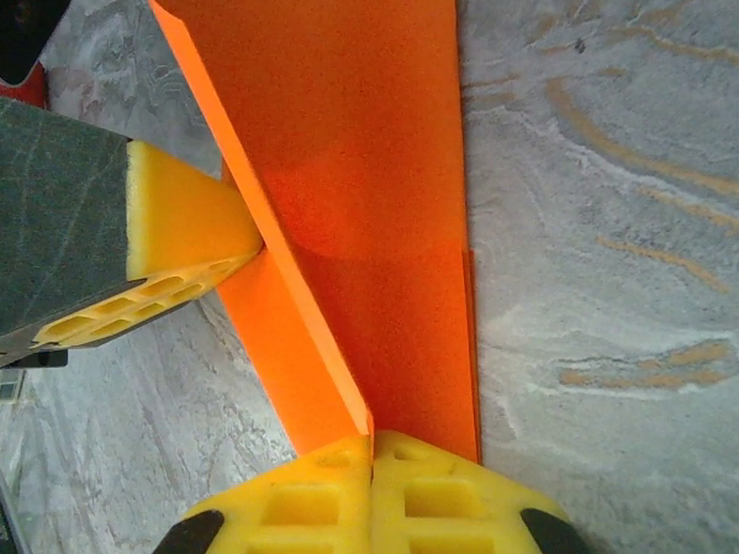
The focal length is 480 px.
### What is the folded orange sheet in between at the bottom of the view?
two yellow gripper fingers

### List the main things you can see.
folded orange paper, yellow gripper fingers, grey marbled surface

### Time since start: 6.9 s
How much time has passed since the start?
6.9 seconds have passed since the start.

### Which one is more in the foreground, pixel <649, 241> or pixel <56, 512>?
pixel <649, 241>

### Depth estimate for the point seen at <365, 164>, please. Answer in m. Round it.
0.10 meters

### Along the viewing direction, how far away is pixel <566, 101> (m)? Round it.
0.08 meters

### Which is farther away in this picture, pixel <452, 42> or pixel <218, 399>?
pixel <218, 399>

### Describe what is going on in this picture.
A folded piece of orange paper or card is being handled above a grey marbled surface. Yellow gripper fingers with hollow cells hold one end of it at the bottom, while another yellow-tipped finger with a dark body touches it from the left.

